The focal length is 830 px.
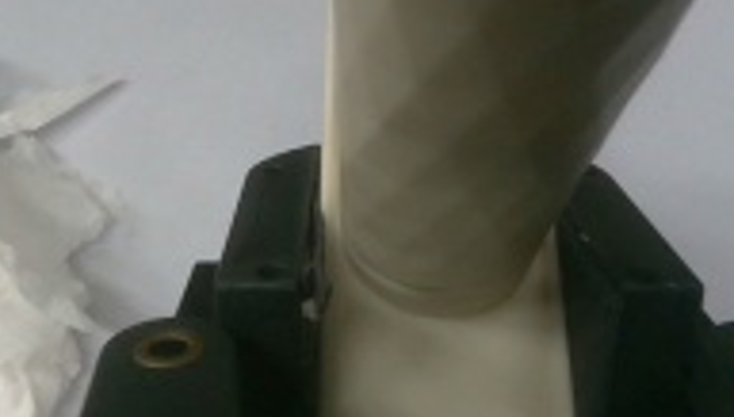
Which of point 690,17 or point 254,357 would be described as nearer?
point 254,357

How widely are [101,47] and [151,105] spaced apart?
0.043 meters

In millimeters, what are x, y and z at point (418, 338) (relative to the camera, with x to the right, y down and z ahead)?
(5, 14, 88)

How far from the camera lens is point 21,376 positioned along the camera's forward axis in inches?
8.25

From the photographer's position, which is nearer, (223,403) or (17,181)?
(223,403)

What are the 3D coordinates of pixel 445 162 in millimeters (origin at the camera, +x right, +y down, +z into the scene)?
(6, -4, 63)

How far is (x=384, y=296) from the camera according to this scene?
89 mm

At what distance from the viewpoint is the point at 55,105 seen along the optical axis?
11.66 inches

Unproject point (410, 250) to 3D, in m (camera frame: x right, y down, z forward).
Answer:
(0.004, 0.004, 0.078)

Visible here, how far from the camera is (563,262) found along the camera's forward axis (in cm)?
9.1

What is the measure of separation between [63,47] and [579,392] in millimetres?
284

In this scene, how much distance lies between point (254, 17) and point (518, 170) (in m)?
0.268

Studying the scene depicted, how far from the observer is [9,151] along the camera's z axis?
10.74 inches

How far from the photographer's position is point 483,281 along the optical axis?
3.26 inches

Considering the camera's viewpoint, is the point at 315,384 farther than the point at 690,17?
No

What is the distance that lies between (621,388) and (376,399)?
0.024 m

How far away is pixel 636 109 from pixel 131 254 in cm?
16.4

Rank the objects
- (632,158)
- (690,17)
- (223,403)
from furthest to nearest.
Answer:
(690,17) > (632,158) > (223,403)

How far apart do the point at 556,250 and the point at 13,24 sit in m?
0.302

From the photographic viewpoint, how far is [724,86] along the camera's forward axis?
0.265m

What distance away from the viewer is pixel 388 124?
6.2 centimetres

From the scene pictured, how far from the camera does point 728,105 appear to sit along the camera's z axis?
0.853ft

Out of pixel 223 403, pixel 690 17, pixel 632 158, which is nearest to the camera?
pixel 223 403
